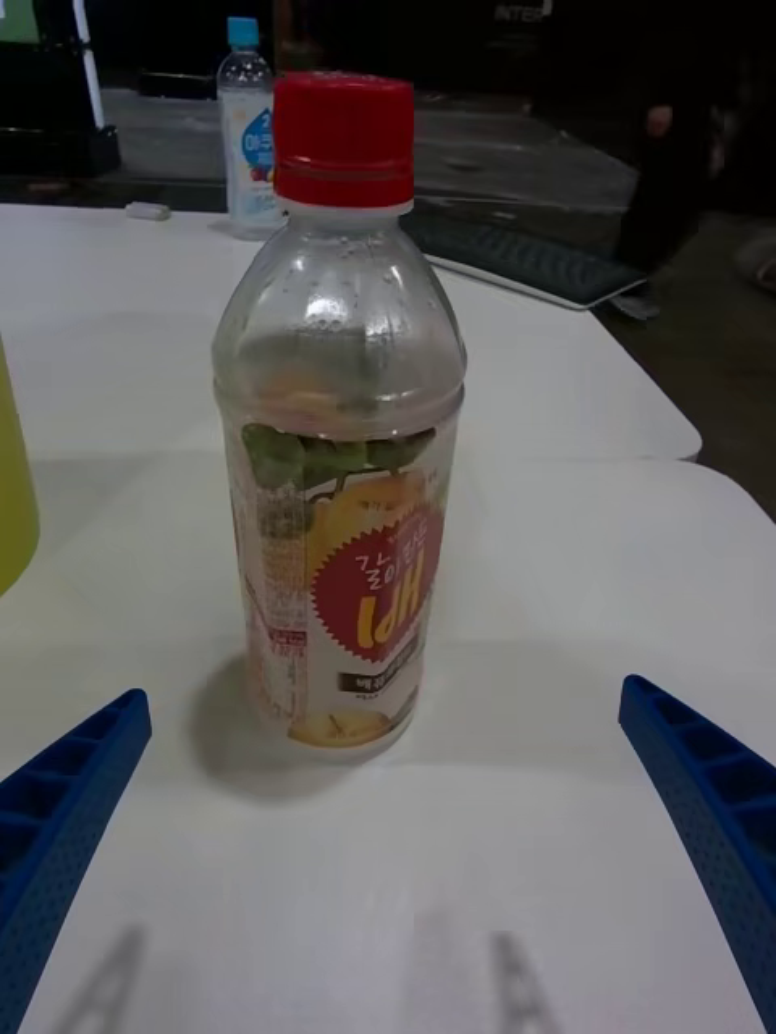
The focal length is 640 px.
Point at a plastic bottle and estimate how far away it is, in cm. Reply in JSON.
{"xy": [340, 378], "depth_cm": 14.6}
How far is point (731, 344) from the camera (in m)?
2.58
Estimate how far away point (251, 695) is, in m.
0.25
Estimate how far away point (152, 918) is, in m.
0.19
